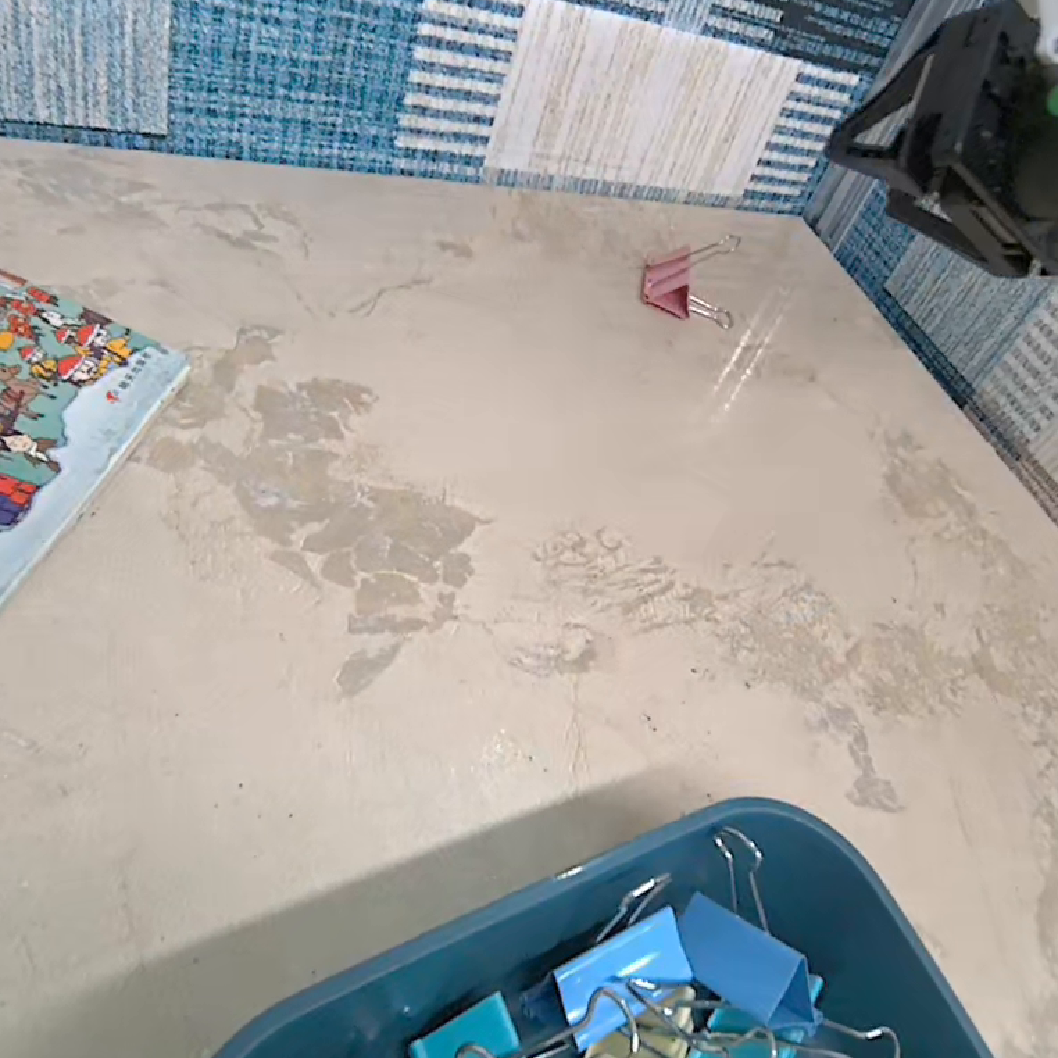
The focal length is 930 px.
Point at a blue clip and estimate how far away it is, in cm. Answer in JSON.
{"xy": [754, 972], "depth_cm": 31.7}
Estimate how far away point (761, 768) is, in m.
0.427
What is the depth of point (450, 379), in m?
0.492
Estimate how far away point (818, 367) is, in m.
0.663
